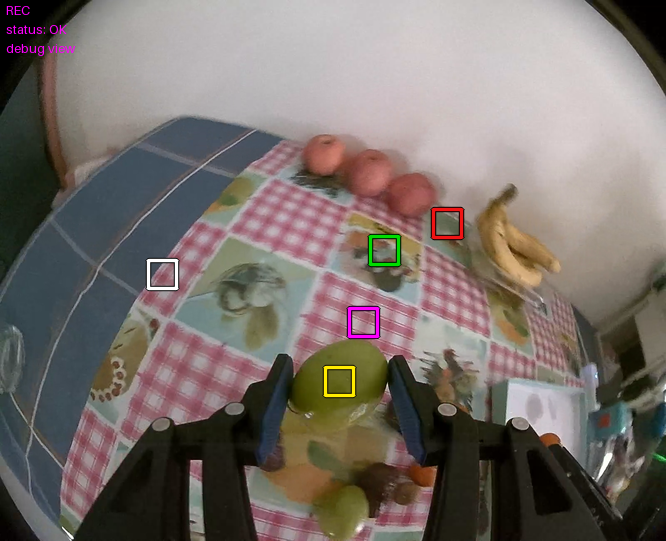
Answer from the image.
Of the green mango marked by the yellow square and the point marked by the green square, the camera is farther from the point marked by the green square.
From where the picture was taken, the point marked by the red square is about 43.1 centimeters away.
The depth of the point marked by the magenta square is 27.3 centimeters.
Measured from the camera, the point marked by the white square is 22.7 centimeters away.
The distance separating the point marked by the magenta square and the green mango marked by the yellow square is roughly 17.6 centimeters.
